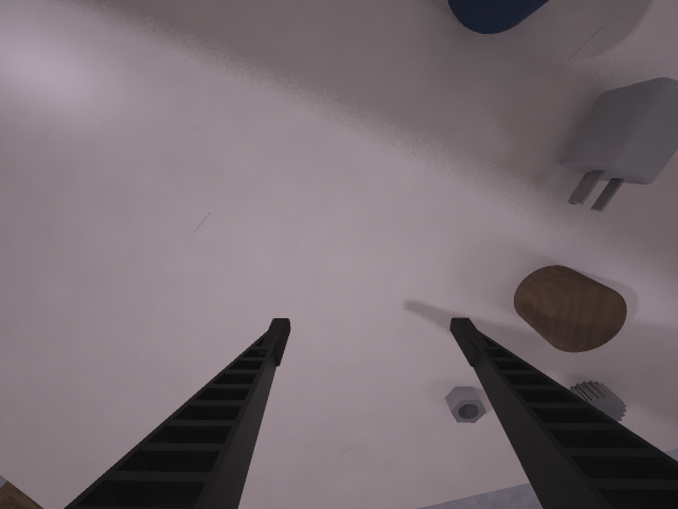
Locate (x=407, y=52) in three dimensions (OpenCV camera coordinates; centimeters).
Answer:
(3.8, -11.2, 14.7)

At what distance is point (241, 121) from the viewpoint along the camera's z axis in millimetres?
161

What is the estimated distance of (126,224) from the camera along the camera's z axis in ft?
0.605

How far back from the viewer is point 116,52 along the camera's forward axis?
0.150 meters

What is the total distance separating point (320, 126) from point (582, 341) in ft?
0.694

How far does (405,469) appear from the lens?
266mm

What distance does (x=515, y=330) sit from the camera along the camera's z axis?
0.207m

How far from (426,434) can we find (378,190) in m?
0.230

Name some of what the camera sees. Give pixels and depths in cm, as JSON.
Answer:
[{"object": "plug", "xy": [624, 139], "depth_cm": 12.9}, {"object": "cylinder", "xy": [570, 309], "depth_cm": 16.0}, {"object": "nut", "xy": [463, 398], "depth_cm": 21.6}, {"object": "gear", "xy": [601, 399], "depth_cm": 20.9}]

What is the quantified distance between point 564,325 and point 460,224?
0.285 ft

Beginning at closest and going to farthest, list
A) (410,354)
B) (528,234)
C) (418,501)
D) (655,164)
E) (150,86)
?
(655,164) < (150,86) < (528,234) < (410,354) < (418,501)

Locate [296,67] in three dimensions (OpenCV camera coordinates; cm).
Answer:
(-2.4, -10.6, 15.0)

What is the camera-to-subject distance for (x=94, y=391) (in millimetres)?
239

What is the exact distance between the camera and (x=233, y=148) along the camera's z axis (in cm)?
16.6

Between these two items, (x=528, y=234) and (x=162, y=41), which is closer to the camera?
(x=162, y=41)

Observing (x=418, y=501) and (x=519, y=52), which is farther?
(x=418, y=501)

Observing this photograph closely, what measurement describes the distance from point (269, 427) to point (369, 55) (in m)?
0.303

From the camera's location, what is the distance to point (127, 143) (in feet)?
0.546
